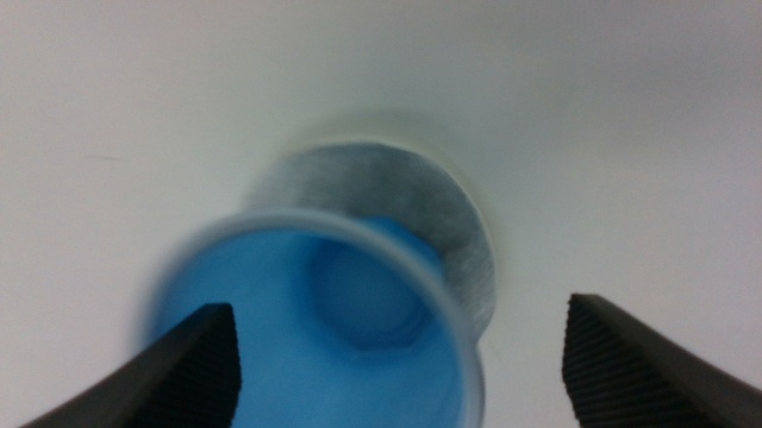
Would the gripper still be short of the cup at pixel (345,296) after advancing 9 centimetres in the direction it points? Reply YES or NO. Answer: NO.
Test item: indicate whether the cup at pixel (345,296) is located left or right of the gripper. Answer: Hmm, left.
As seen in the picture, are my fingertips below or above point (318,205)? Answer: In the picture, the fingertips are below point (318,205).
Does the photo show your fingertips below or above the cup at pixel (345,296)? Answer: In the photo, the fingertips are below the cup at pixel (345,296).
